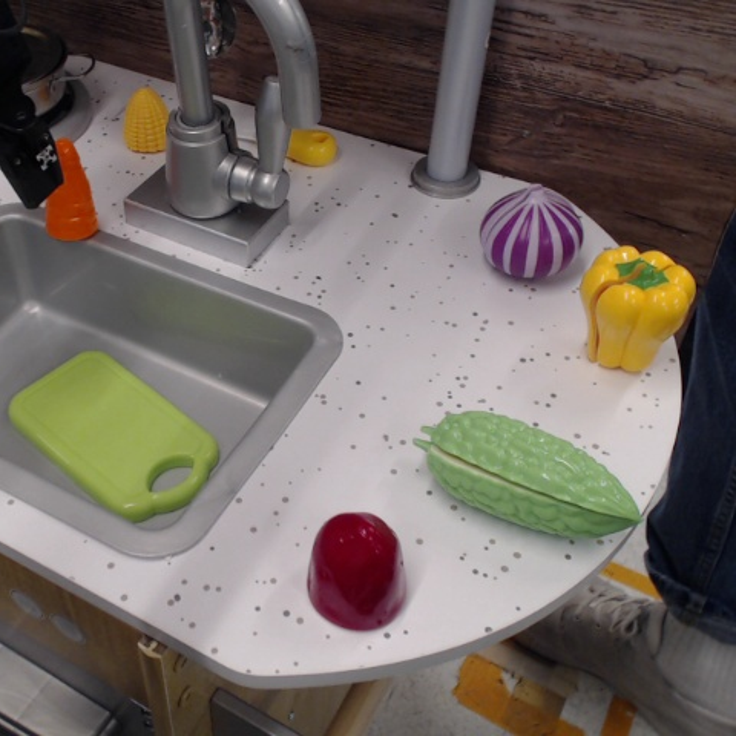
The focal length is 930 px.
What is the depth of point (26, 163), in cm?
47.7
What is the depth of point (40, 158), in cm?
47.0
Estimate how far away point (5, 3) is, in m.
0.453
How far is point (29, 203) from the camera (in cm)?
50.4
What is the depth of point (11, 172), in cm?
48.2
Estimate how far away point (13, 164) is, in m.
0.473
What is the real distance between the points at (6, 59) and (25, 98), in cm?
2.5
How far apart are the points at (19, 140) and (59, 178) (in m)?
0.047
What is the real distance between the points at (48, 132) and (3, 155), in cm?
2.6
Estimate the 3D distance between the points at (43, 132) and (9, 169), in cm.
2.6
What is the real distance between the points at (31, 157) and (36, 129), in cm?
1.7
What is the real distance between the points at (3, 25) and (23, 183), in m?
0.077
